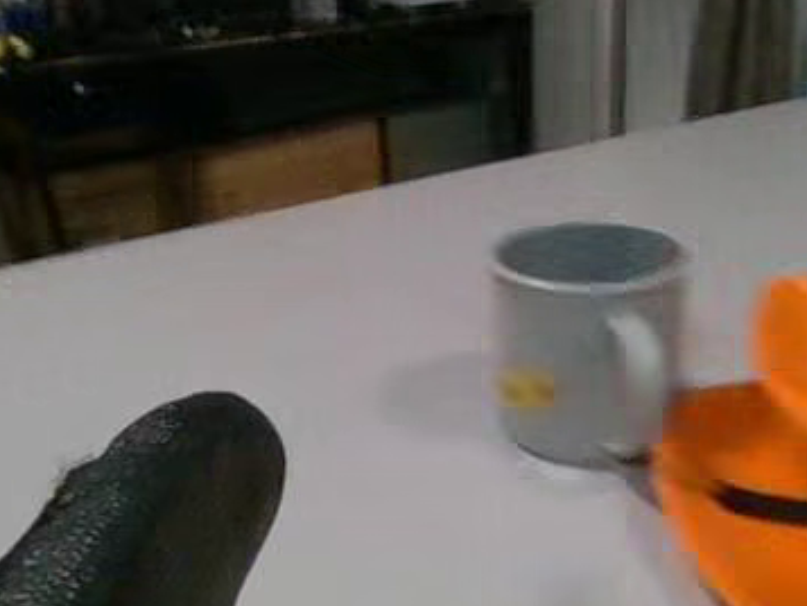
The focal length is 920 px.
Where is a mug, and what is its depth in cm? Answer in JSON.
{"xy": [588, 292], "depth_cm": 32.7}
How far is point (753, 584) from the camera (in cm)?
28.5
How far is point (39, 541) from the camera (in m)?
0.068
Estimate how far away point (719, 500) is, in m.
0.325
